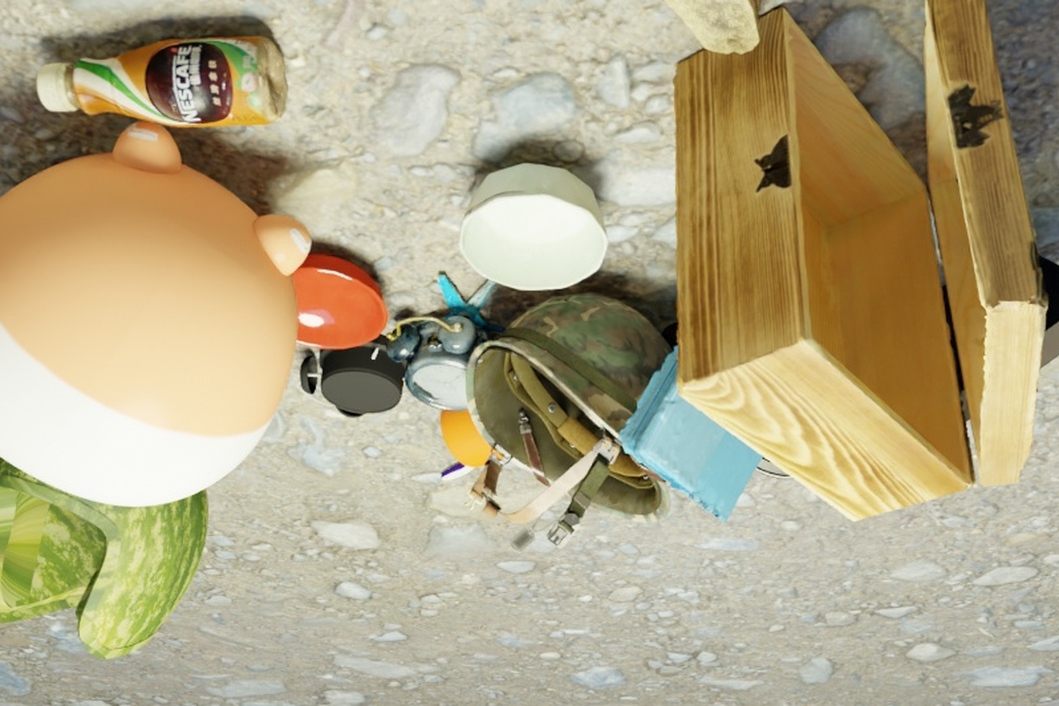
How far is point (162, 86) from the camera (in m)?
0.821
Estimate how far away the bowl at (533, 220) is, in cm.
96.1
